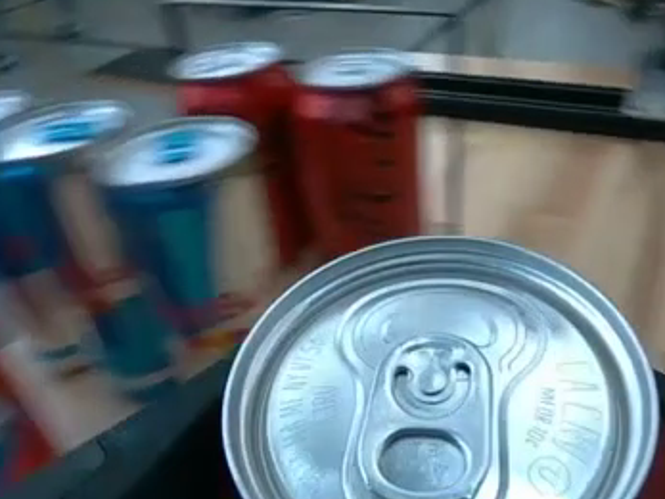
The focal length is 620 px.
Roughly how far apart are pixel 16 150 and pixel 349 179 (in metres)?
0.14

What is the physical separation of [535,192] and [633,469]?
47.3cm

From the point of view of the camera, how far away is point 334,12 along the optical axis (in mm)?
3949

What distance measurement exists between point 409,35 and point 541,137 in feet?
9.95

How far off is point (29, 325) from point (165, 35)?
385.2 cm

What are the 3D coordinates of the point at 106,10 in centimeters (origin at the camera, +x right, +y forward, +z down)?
(-153.6, 443.2, -162.9)

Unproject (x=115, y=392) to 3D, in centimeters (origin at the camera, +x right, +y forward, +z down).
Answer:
(-10.2, 29.8, 6.8)

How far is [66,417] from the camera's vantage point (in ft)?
1.01

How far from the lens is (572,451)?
0.220 feet

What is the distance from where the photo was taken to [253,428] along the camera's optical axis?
3.10 inches

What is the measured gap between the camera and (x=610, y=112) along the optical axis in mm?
575

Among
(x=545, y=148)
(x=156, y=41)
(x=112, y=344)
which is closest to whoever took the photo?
(x=112, y=344)

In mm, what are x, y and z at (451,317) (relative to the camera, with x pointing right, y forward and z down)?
(17, 86, 10)

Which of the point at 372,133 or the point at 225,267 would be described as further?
the point at 372,133

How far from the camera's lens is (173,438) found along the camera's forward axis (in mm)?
75

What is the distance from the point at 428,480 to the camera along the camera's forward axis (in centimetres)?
6.8

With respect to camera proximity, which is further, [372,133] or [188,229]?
[372,133]

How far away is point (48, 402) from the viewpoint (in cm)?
31.7

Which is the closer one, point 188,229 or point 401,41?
point 188,229

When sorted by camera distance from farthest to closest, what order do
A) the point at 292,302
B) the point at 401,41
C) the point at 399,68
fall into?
the point at 401,41, the point at 399,68, the point at 292,302

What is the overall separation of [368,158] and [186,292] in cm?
11.8

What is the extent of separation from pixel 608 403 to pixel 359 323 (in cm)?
3.5

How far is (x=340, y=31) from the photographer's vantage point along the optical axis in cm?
360.9
